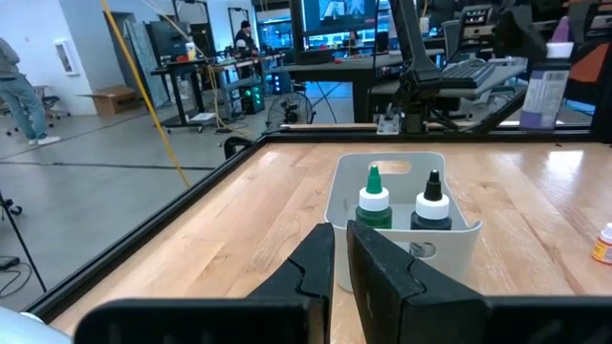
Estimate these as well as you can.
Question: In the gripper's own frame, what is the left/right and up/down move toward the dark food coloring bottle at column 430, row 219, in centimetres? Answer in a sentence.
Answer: The alignment correction needed for the dark food coloring bottle at column 430, row 219 in the gripper's own frame is 9.4 cm to the right and 7.1 cm down.

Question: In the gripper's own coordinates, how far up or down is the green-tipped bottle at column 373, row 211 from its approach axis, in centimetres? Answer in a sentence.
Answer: The gripper's vertical error to the green-tipped bottle at column 373, row 211, expressed in its own frame, is 7.4 cm down.

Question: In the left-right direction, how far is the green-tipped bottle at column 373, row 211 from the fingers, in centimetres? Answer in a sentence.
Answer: Relative to the jaws, the side-to-side position of the green-tipped bottle at column 373, row 211 is 4.9 cm to the right.

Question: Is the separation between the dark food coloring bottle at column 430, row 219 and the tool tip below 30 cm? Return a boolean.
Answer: True

